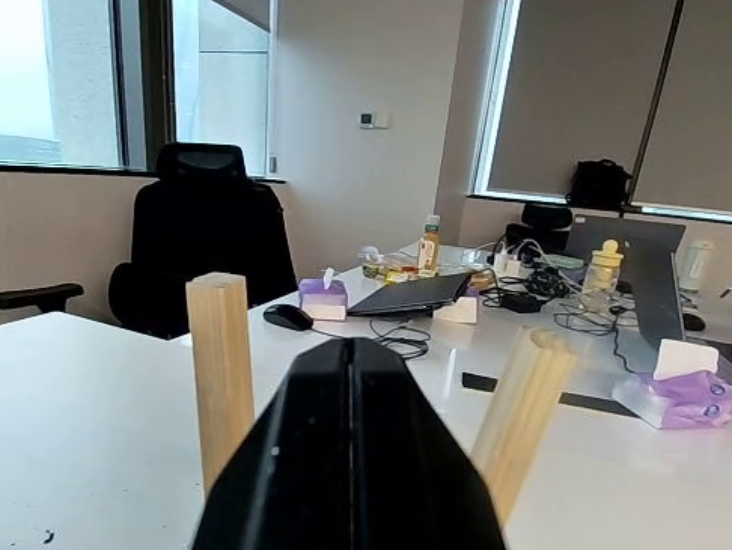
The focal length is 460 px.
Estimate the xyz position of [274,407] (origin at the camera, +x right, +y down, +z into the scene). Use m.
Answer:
(-0.015, 0.022, 0.074)

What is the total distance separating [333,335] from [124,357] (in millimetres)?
343

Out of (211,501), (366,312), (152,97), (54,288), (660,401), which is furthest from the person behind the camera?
(152,97)

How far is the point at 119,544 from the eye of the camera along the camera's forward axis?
1.109ft

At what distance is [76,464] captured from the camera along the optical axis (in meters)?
0.423

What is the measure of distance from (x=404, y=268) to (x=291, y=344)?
602mm

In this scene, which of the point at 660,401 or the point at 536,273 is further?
the point at 536,273

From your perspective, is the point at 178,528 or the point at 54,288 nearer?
the point at 178,528

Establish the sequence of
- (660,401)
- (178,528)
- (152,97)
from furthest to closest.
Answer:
(152,97) > (660,401) > (178,528)

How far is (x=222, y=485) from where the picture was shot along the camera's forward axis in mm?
64

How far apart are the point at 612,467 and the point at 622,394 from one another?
203 millimetres

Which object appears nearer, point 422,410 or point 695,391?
point 422,410

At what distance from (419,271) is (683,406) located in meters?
0.755

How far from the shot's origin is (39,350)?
65.4 cm

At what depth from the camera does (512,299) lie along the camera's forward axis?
1154mm

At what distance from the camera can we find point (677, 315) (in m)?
0.745

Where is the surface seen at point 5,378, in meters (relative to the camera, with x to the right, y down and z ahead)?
(-0.459, 0.132, 0.566)

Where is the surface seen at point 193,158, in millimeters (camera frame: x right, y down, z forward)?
(-572, -379, 1564)

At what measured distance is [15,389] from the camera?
54.4cm

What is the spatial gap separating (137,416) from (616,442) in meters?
0.588

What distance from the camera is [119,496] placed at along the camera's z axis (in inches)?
15.28

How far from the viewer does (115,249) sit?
1.563 metres

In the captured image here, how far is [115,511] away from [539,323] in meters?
0.911
